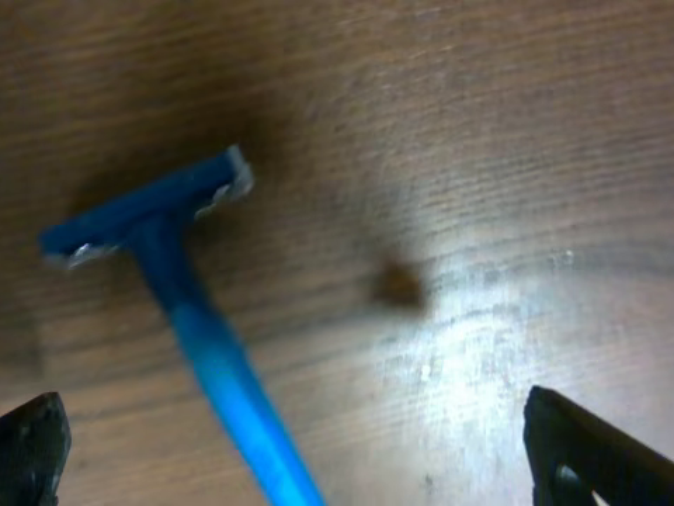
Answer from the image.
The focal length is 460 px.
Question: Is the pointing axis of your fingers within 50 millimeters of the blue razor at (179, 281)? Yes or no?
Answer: Yes

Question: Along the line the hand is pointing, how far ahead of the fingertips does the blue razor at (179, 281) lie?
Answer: 16 millimeters

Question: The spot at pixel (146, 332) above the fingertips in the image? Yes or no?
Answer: Yes

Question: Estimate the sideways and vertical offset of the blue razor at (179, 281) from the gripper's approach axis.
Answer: Left: 22 millimeters, then up: 24 millimeters

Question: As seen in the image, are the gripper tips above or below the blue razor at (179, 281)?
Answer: Below

